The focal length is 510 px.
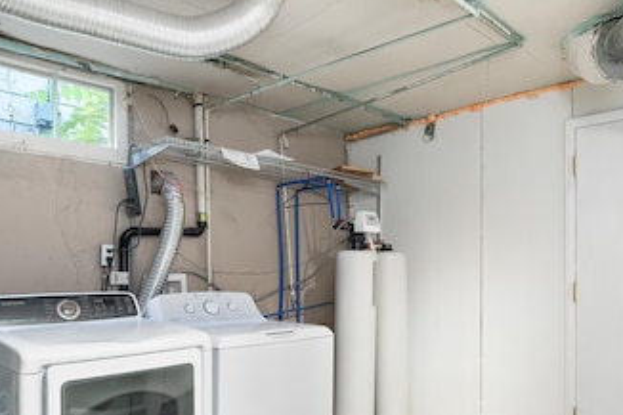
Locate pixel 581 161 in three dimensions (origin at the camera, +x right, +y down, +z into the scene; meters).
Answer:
(1.61, -0.26, 2.92)

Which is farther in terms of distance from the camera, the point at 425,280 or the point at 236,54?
the point at 425,280

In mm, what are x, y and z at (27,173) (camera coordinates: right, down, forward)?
(-1388, -146, 2762)

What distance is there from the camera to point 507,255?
3.23 meters

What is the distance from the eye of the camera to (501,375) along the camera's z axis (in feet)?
10.4

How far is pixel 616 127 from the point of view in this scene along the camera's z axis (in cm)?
280

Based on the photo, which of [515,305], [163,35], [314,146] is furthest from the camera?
[314,146]

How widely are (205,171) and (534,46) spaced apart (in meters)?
2.03

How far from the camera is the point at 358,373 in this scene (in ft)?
10.7

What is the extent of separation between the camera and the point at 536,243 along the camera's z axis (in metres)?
3.09

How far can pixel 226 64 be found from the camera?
291 centimetres

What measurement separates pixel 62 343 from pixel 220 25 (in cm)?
133

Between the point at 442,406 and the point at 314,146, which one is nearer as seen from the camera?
the point at 442,406

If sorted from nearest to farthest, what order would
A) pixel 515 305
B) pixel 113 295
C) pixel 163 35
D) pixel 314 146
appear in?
1. pixel 163 35
2. pixel 113 295
3. pixel 515 305
4. pixel 314 146

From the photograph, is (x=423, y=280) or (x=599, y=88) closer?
(x=599, y=88)

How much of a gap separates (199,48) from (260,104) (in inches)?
57.6

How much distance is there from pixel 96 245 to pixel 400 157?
2.20 m

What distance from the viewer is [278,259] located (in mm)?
3754

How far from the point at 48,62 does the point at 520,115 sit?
272 cm

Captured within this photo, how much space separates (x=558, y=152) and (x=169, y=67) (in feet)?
7.58

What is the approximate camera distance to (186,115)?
11.1 ft

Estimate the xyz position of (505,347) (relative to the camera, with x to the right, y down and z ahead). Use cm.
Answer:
(129, 92, 316)

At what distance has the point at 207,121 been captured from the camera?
3.46 meters
